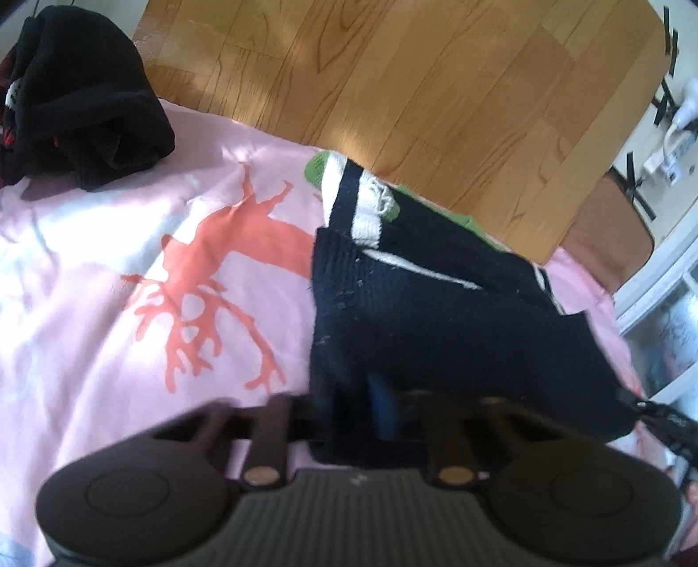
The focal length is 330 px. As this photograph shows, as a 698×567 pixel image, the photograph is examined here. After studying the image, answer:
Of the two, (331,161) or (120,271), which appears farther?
(331,161)

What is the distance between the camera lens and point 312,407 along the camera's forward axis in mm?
97

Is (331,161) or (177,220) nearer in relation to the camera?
(177,220)

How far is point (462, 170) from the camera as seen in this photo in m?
0.451

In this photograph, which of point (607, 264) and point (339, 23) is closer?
point (339, 23)

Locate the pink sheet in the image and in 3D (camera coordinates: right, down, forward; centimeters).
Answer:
[108,306], at (-12.0, 1.0, 13.2)

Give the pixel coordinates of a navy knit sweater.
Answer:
[439, 315]

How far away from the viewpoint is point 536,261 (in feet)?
1.739

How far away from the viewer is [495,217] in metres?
0.498

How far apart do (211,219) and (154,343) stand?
0.347ft

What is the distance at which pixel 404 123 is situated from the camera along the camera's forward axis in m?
0.408

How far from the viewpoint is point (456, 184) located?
1.527 ft

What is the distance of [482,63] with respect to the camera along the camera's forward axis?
342 mm

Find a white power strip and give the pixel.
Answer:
(678, 143)

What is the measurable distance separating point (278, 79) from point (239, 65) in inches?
2.25

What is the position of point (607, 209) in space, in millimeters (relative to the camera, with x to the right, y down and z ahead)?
(483, -147, 468)

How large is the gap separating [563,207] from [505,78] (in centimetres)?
24.9

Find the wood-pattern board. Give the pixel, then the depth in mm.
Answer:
(395, 85), 373 mm

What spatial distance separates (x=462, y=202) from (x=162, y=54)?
0.493m

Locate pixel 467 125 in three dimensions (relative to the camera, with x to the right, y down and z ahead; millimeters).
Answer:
(165, -225, 406)

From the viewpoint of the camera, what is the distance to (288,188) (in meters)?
0.296
